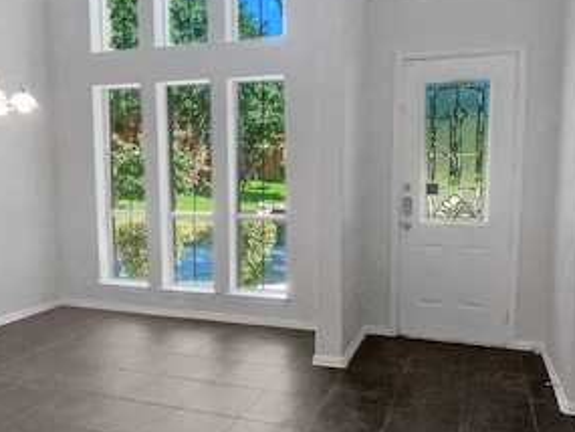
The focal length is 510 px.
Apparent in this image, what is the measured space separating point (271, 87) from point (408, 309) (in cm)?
243

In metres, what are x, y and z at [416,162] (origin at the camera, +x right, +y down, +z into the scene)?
(1.12, -0.45, 4.34)

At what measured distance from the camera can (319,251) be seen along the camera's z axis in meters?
3.77

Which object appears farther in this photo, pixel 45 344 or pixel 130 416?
pixel 45 344

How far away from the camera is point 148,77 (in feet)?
17.0

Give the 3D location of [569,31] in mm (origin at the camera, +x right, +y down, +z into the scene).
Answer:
(1989, -1291, 3550)

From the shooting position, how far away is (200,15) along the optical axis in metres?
5.10

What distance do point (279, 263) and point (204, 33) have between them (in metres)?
2.40

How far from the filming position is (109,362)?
3.92m

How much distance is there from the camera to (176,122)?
5.27 m

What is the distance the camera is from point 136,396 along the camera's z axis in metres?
3.31

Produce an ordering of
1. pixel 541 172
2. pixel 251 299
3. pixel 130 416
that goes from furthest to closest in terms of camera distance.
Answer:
pixel 251 299 > pixel 541 172 > pixel 130 416

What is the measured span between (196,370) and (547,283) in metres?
2.84

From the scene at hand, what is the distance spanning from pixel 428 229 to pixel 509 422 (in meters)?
1.79

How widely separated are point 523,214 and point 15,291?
485 cm

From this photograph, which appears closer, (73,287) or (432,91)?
(432,91)

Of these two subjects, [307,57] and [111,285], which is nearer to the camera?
[307,57]

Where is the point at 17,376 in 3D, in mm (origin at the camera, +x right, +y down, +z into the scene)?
(-1949, 1165, 3662)

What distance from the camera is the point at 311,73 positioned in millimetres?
4585

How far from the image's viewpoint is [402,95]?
432 cm

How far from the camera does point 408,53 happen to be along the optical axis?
168 inches

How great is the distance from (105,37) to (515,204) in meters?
4.41

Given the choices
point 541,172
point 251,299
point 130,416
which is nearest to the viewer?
point 130,416
